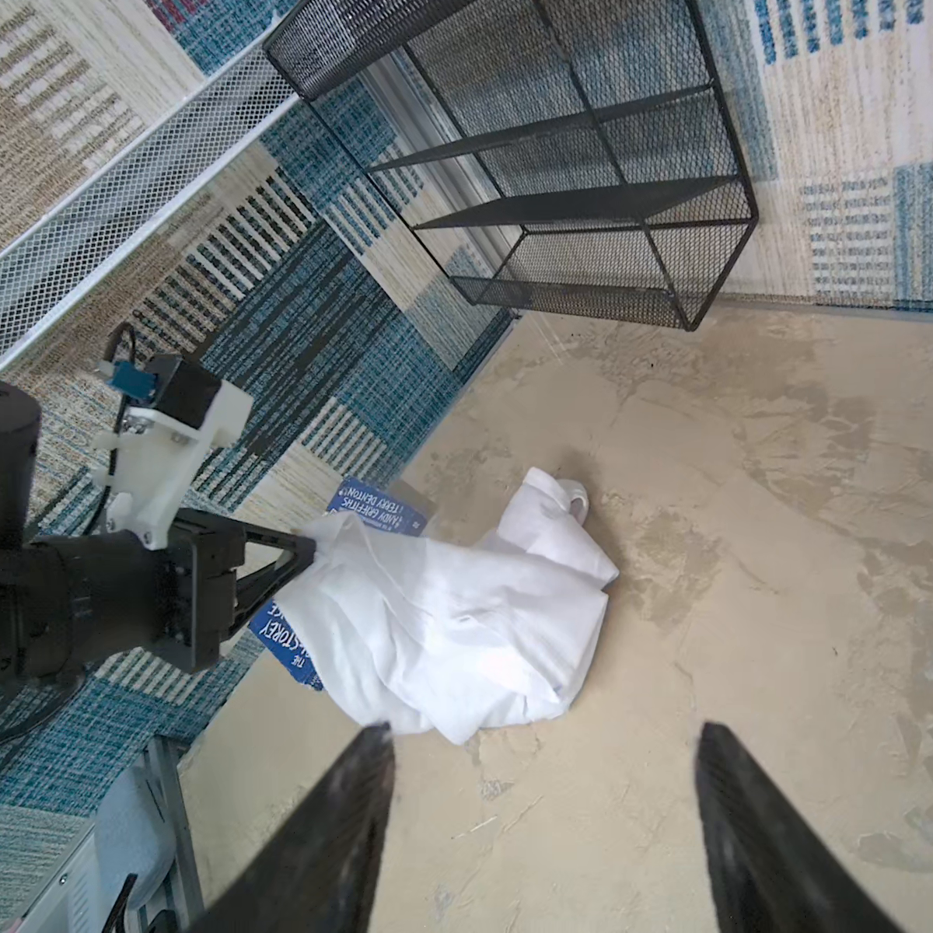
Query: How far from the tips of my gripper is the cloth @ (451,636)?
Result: around 12.1 in
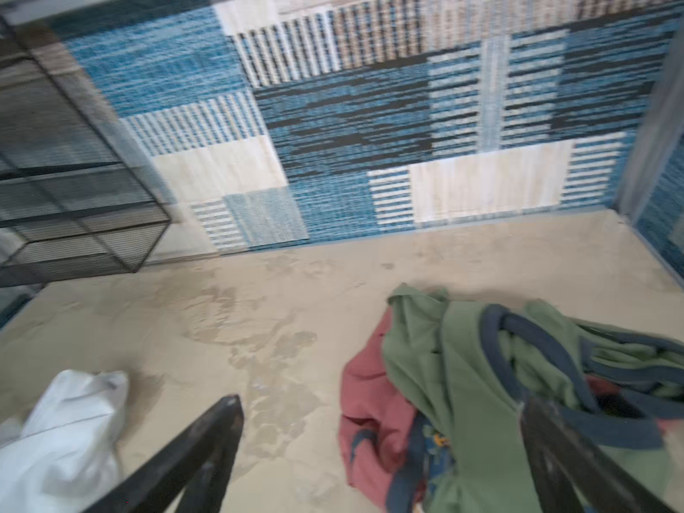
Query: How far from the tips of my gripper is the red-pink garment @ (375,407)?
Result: around 8.3 in
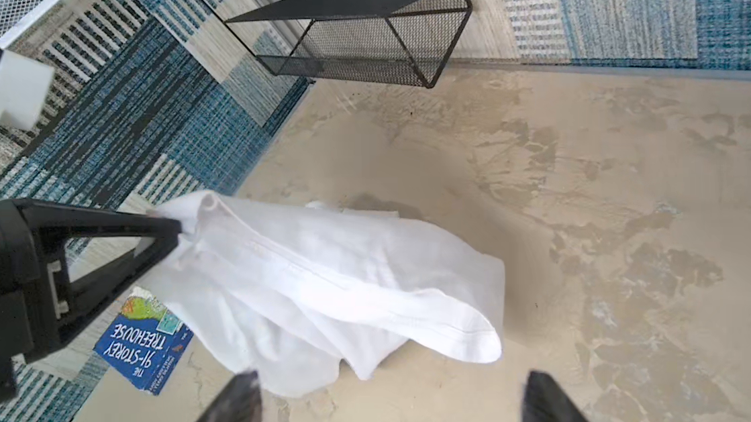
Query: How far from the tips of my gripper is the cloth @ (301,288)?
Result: around 9.2 in
